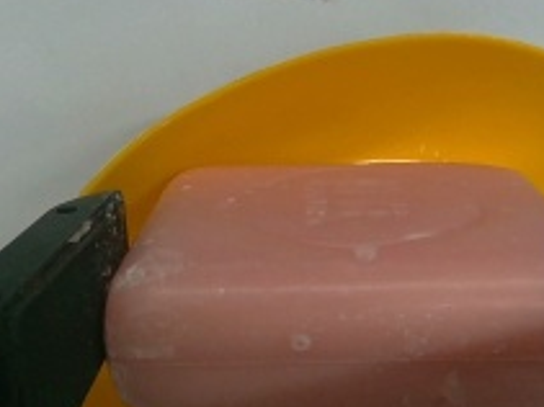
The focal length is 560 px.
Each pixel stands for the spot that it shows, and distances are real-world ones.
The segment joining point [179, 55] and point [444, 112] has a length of 3 in.
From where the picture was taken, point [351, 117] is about 5 in away.
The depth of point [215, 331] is 3 in.
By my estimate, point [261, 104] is 4 in from the camera.
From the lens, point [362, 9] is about 7 in away.
